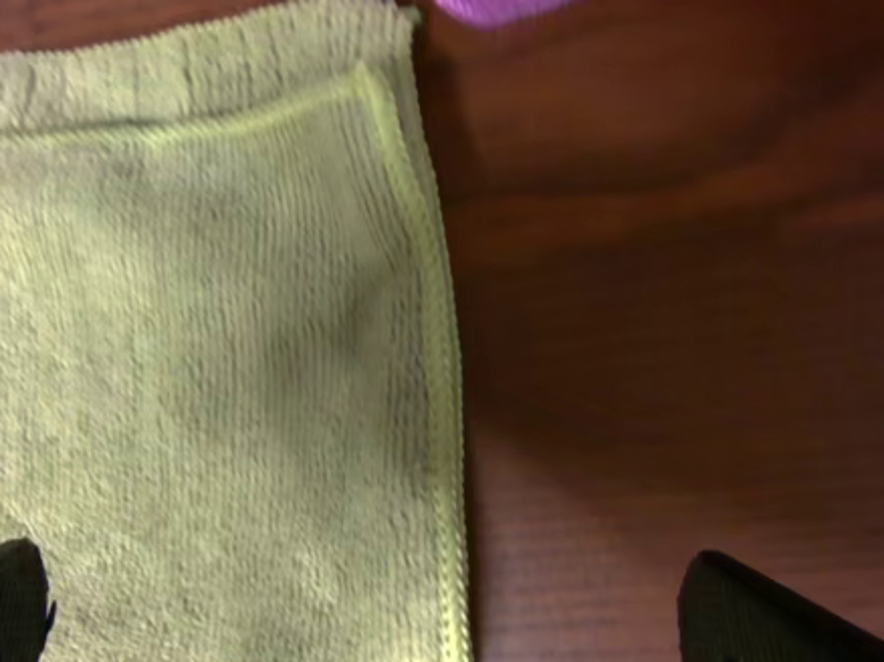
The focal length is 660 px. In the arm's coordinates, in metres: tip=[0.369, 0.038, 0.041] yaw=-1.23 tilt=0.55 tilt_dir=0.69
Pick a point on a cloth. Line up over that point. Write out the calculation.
Cloth: at (87, 332)
Going straight down, the gripper lands at: (405, 536)
Error right in the image ≈ -0.080 m
Error up in the image ≈ 0.047 m
Image right, in the arm's axes = (cos(yaw), sin(yaw)) = (cos(-1.23), sin(-1.23)) = (0.334, -0.942)
Image up, in the arm's axes = (-sin(yaw), cos(yaw)) = (0.942, 0.334)
Move = error right · image right + error up · image up = -0.080 · (0.334, -0.942) + 0.047 · (0.942, 0.334) = (0.018, 0.091) m
Goal = tip + move = (0.369, 0.038) + (0.018, 0.091) = (0.387, 0.129) m
Distance to move = √(0.018² + 0.091²) = 0.093 m
Already lined up (within 0.02 m)? 0.093 ≥ 0.02, so no
